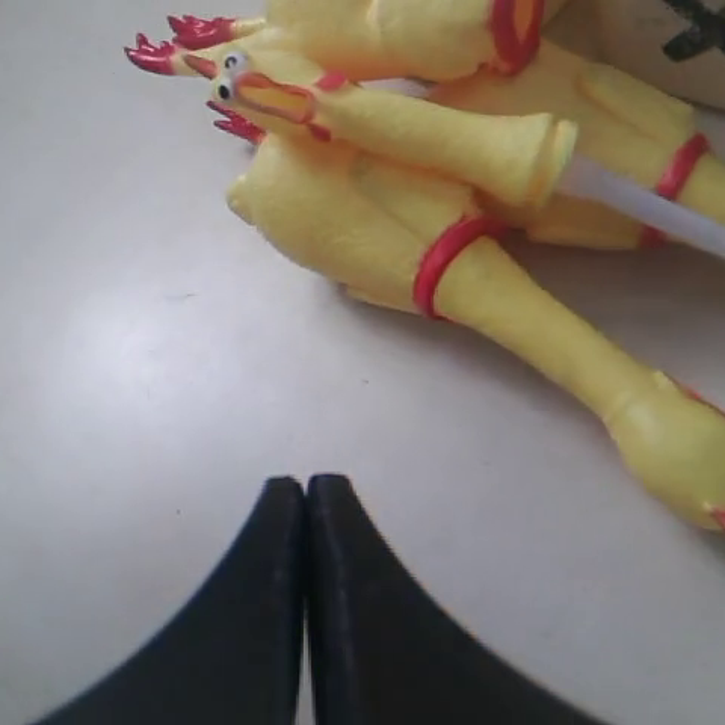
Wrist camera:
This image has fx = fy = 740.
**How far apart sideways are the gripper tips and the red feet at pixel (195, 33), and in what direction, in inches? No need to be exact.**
2 in to the left.

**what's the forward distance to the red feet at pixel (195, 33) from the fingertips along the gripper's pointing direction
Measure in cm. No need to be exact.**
36 cm.

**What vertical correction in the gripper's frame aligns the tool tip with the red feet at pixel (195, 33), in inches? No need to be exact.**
3 in up.

